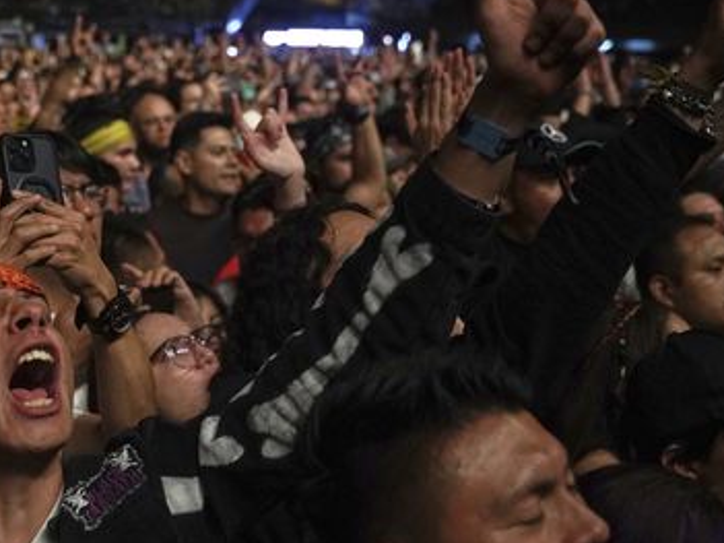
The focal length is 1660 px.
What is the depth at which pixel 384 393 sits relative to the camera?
1922mm

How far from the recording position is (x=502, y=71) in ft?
7.28

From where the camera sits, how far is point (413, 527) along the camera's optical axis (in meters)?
1.82

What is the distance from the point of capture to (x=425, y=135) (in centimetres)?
368

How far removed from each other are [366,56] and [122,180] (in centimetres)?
2024

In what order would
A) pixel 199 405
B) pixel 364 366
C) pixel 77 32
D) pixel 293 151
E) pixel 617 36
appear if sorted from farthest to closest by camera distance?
pixel 617 36
pixel 77 32
pixel 293 151
pixel 199 405
pixel 364 366

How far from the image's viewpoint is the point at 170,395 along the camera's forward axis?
3555 millimetres

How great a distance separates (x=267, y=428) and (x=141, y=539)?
0.30 m

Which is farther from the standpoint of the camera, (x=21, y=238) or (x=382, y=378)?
(x=21, y=238)

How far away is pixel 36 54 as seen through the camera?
73.2 feet

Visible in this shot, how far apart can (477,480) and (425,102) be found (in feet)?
6.57

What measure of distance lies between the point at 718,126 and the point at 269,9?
41766 mm

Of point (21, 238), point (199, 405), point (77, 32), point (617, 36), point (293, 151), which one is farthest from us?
point (617, 36)

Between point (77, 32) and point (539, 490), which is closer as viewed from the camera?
point (539, 490)

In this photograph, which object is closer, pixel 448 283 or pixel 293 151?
pixel 448 283

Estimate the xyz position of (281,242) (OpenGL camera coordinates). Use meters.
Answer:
(-0.17, 0.06, -3.55)

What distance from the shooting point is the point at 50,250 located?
9.71 ft

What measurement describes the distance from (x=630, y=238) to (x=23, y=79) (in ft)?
46.5

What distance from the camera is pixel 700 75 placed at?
8.22ft

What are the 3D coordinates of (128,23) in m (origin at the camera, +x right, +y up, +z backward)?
(-5.63, 5.96, -40.28)

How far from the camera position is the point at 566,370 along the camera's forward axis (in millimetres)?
2476

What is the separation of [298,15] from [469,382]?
42989mm

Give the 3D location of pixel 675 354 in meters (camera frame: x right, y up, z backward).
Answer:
(0.68, -0.18, -3.64)
